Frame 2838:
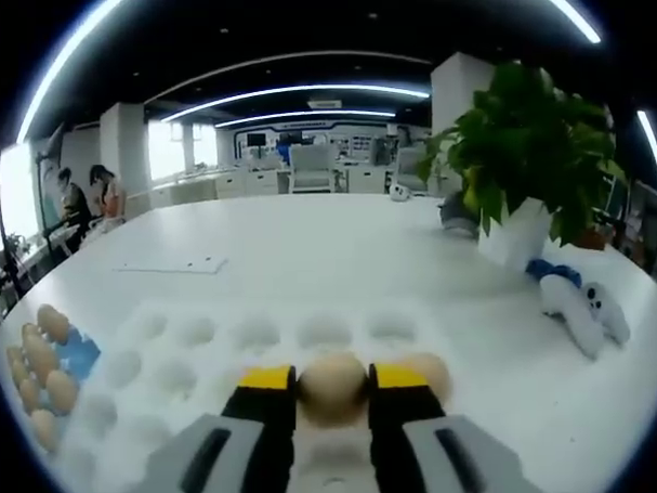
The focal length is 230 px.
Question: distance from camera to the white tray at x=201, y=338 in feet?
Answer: 0.6 feet

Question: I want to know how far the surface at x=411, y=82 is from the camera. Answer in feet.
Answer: 11.5 feet

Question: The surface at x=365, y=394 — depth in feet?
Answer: 0.3 feet

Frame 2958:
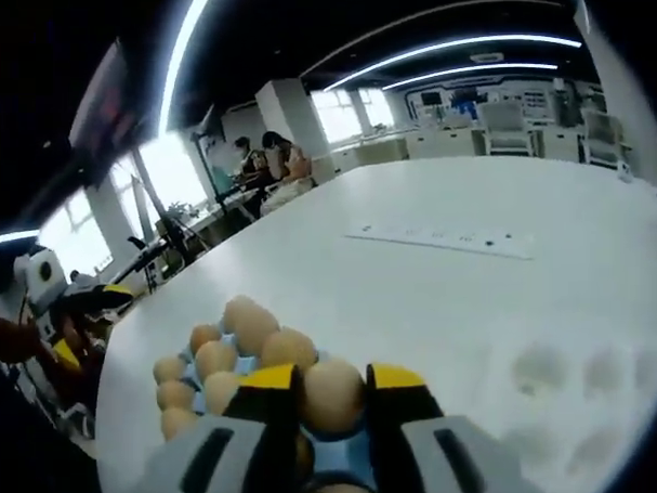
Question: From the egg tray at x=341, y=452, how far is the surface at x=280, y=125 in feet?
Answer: 14.5 feet

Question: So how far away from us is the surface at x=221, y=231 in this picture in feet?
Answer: 6.8 feet

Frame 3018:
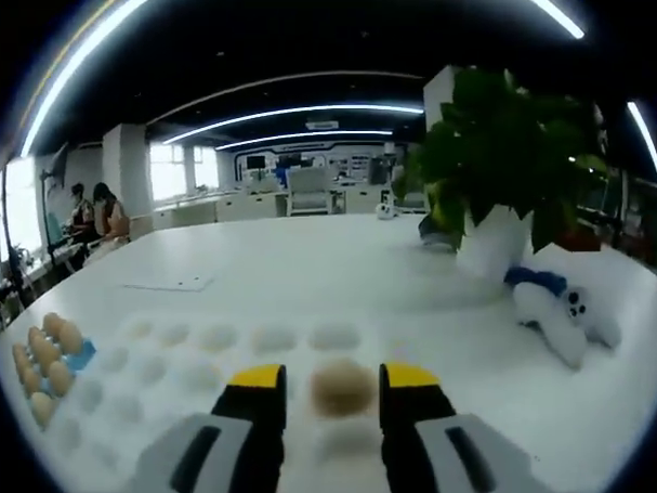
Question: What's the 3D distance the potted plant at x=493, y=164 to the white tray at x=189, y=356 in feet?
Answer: 1.3 feet

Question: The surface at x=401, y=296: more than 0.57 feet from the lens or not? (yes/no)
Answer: yes

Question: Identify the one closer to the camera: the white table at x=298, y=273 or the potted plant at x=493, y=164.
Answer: the potted plant

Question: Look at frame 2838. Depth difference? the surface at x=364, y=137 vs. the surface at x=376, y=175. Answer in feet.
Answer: 11.3 feet

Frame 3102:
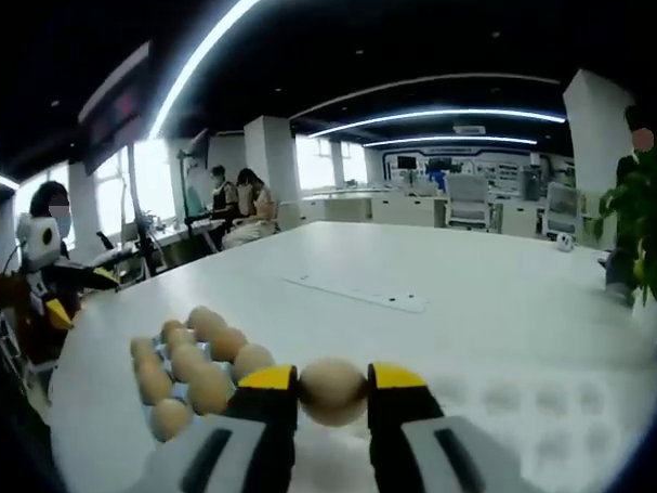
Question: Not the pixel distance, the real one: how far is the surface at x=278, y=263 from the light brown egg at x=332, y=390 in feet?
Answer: 1.7 feet

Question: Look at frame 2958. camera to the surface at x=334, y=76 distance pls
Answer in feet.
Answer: 13.9 feet

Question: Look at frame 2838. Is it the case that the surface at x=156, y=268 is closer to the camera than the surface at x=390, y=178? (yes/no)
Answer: yes

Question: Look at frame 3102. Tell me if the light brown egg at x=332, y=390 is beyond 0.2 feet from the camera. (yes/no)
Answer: yes

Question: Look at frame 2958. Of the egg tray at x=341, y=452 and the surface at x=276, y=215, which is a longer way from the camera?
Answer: the surface at x=276, y=215

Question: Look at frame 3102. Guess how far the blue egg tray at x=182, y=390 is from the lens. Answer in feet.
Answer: 0.5 feet

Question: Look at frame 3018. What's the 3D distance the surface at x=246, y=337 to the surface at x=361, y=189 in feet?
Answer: 7.7 feet

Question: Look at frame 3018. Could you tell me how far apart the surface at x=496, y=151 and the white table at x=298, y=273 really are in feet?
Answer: 1.1 feet

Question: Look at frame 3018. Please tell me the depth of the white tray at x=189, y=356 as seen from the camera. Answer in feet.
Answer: 0.6 feet

